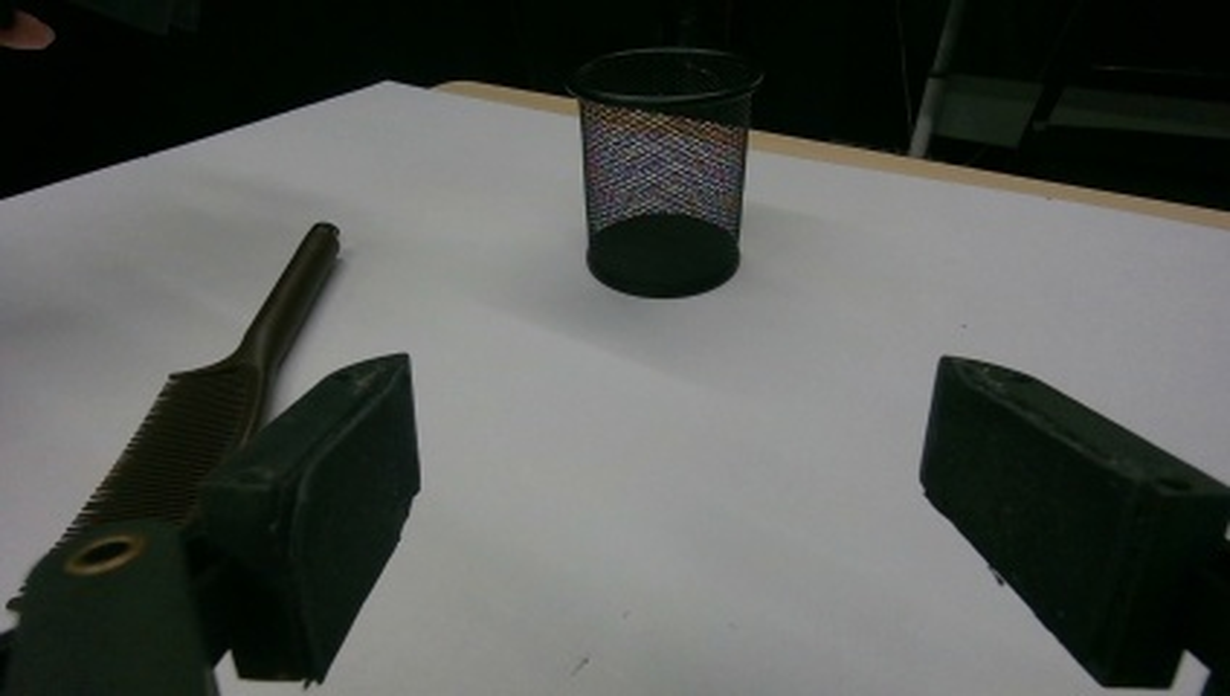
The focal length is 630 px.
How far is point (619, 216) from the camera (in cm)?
29.6
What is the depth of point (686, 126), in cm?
26.3
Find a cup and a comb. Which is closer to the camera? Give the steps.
Cup: at (686, 213), depth ≈ 28.9 cm
Comb: at (201, 421), depth ≈ 24.3 cm
Comparison: 24.3 < 28.9
Closer: comb
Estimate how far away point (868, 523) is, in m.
0.21
